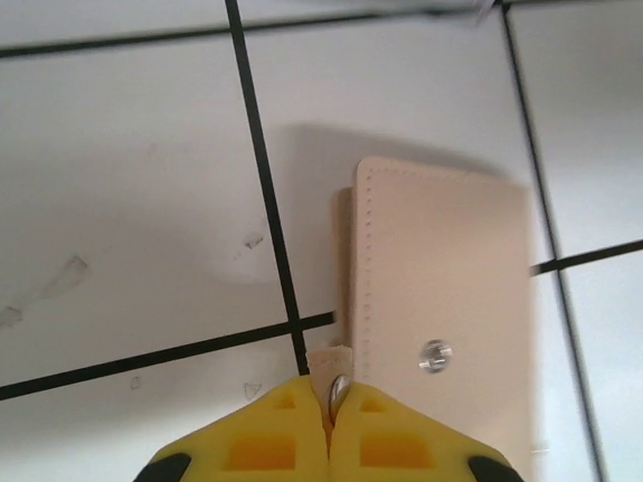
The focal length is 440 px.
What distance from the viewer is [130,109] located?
0.139 m

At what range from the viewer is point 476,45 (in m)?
0.162

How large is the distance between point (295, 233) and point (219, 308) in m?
0.034

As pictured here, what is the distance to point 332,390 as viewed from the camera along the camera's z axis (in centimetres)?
8.5

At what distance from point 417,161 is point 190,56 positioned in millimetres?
83

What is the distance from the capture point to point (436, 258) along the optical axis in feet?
0.417

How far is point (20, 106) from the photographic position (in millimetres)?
133

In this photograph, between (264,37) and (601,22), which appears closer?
(264,37)

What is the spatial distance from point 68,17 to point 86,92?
2.4cm

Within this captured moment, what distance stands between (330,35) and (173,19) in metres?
0.052

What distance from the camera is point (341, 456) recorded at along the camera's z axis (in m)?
0.063

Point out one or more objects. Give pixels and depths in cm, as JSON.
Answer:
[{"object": "card holder", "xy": [443, 299], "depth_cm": 12.7}]

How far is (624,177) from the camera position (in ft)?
0.558

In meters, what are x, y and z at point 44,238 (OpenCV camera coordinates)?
(-0.083, -0.001, 0.132)

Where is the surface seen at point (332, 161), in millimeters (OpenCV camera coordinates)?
(4, -27, 149)

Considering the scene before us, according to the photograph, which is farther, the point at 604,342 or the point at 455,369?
the point at 604,342

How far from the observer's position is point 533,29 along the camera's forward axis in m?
0.166
